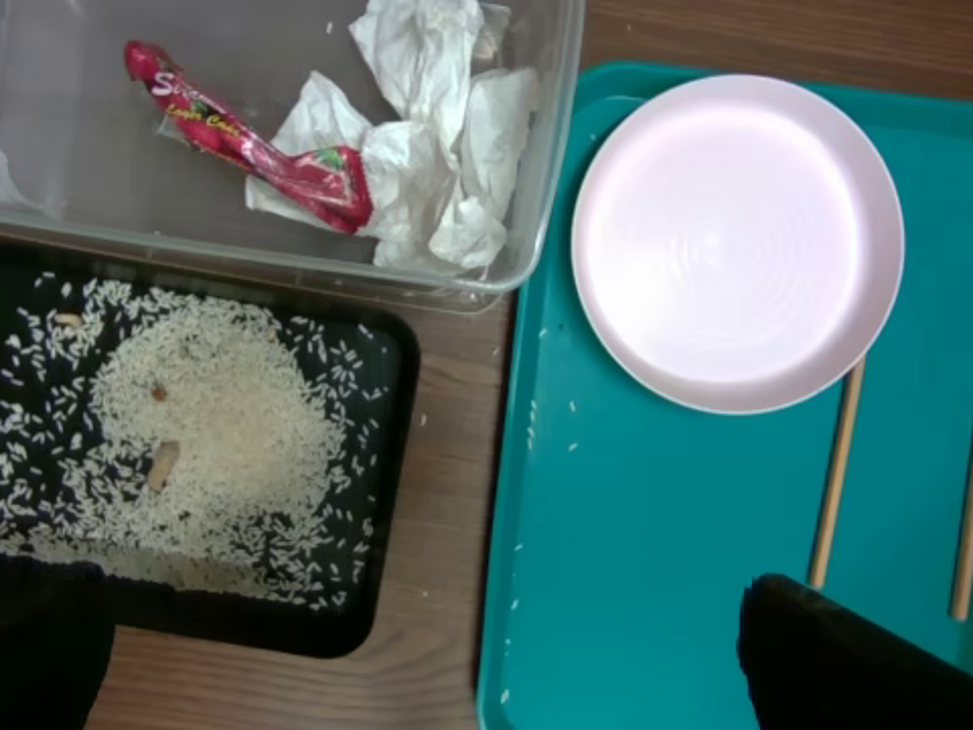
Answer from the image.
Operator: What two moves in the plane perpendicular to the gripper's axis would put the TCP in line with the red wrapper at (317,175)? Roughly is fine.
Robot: Slide 0.06 m to the left and 0.01 m up.
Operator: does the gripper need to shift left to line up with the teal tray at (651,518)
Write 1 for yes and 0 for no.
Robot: 0
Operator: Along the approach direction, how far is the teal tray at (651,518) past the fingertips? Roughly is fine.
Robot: Close to 0.24 m.
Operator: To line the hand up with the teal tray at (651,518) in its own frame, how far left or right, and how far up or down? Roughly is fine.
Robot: To center the teal tray at (651,518) on the tool axis, the gripper moves 0.13 m to the right and 0.18 m down.
